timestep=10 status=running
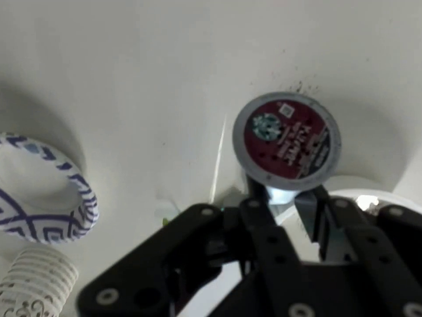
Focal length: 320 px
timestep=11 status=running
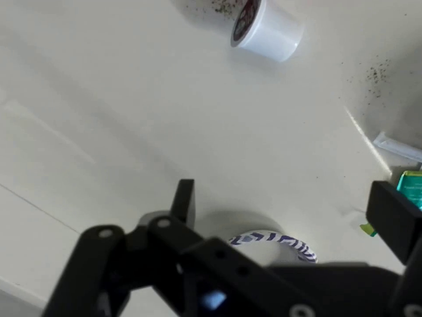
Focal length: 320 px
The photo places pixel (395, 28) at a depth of 28.6 cm.
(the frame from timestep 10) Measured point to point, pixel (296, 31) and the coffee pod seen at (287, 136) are 13.3 cm apart.
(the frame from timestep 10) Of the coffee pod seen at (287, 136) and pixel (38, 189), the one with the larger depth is pixel (38, 189).
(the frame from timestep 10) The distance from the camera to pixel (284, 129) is 13.8 cm.
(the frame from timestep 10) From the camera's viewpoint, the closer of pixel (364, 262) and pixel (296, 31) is pixel (364, 262).
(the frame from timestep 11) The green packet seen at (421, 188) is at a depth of 38.1 cm.
